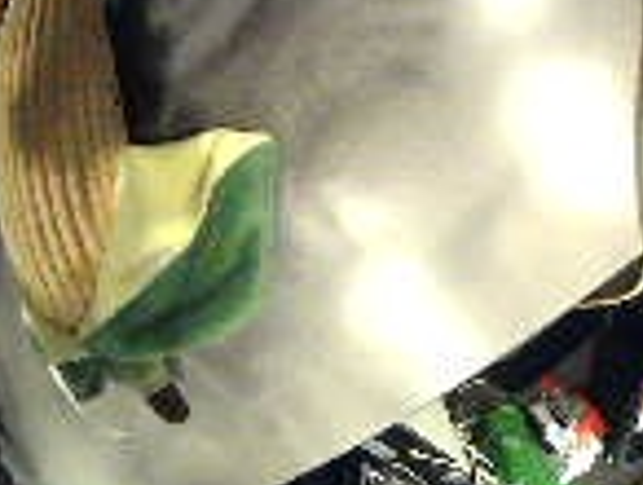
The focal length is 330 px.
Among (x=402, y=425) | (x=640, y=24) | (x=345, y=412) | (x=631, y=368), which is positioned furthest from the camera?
(x=631, y=368)

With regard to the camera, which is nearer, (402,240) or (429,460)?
(402,240)

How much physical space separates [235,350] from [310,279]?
53 mm

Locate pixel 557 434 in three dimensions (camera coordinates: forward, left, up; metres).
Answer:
(0.817, -0.688, -0.674)

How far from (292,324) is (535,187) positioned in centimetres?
12.1

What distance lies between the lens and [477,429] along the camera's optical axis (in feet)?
3.141

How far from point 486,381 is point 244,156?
1.055 m

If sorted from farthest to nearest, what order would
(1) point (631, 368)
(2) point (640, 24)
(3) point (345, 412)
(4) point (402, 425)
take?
1. (1) point (631, 368)
2. (4) point (402, 425)
3. (3) point (345, 412)
4. (2) point (640, 24)

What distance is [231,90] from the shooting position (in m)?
0.128

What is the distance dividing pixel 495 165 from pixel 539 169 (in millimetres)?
20

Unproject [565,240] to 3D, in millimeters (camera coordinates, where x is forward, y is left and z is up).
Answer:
(121, -107, 0)

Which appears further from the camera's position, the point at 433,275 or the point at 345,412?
the point at 345,412

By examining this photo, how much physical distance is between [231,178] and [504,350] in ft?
0.463

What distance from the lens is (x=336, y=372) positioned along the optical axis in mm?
160

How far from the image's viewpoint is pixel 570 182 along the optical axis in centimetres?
11.3

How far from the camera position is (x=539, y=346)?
0.810 meters

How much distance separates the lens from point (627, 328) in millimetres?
766

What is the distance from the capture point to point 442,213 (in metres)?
0.128

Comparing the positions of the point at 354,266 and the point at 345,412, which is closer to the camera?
the point at 354,266

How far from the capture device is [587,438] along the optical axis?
0.742 meters

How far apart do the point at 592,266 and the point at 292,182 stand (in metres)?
0.143

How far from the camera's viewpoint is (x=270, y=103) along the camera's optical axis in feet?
0.415

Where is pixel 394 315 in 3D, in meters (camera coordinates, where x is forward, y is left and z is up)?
(0.146, -0.030, -0.032)
